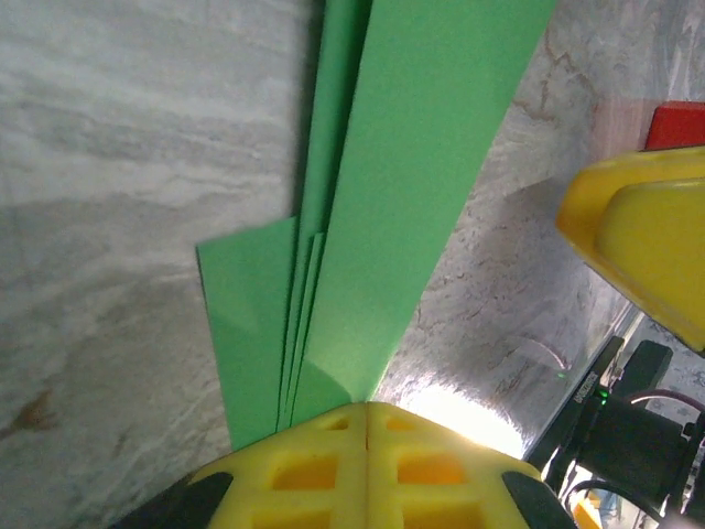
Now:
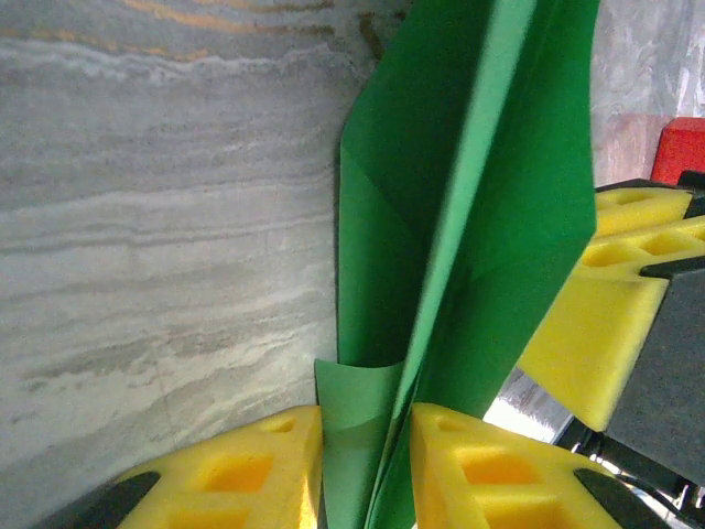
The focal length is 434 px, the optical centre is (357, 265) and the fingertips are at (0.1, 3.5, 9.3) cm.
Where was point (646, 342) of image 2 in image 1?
out of view
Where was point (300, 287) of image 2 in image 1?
[257, 108]
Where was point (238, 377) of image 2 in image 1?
[154, 221]
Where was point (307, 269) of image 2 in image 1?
[270, 84]
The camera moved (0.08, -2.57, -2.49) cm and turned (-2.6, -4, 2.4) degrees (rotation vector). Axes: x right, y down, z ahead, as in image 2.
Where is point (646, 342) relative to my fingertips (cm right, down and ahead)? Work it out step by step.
Same point in image 1: out of view, so can't triangulate
Depth ~ 8.2 cm
Right of the camera = (x - centre x) * depth / focal length = (646 - 357) * 8.2 / 434 = 5.5 cm
Down from the camera = (y - centre y) * depth / focal length = (342 - 265) * 8.2 / 434 = 1.5 cm
From the fingertips = (right, down, depth) - fingertips = (5.5, 1.5, 8.2) - (0.1, 3.5, 9.3) = (5.4, -2.0, -1.1) cm
Between the fingers? no
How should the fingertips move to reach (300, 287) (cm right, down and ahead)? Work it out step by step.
Same point in image 1: (257, 108)
Lens distortion: small
With the camera's turn undone = (257, 108) rotated by (2.6, 4, -2.4) degrees = (280, 91)
Parallax in y = 91 - 287 = -196 px
Pixels from centre = 91 - 265 = -174 px
Depth = (focal length * move down - pixels from centre * move ahead) / parallax = (434 * (-2.57) - (-174) * (-2.49)) / (-196) = (-1115.38 - 433.26) / (-196) = -1548.64 / (-196) = 7.9 cm
Right of the camera = (x - centre x) * depth / focal length = (300 - 357) * 7.9 / 434 = -1.0 cm
Down from the camera = (y - centre y) * depth / focal length = (287 - 265) * 7.9 / 434 = 0.4 cm
From the fingertips = (right, down, depth) - fingertips = (-1.0, 0.4, 7.9) - (0.1, 3.5, 9.3) = (-1.1, -3.1, -1.4) cm
Between the fingers? no
